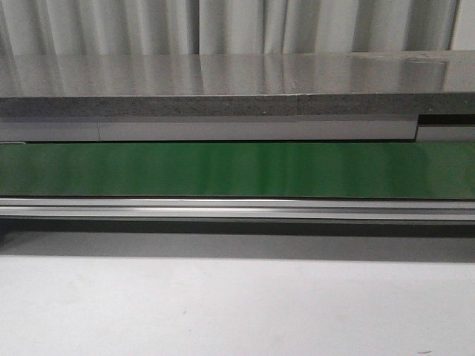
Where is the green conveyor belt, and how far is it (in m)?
(413, 169), 0.404 m
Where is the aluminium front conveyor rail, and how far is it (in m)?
(10, 208), 0.374 m
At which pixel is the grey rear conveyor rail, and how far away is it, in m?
(12, 129), 0.705 m
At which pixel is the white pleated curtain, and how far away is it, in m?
(28, 27), 1.260 m
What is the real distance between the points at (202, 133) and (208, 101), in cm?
6.9
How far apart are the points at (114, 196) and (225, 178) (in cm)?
11.6
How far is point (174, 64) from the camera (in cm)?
134.9
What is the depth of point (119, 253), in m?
0.390
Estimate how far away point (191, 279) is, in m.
0.351
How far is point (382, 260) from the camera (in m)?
0.369
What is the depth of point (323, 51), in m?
1.231
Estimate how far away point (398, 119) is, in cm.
66.9
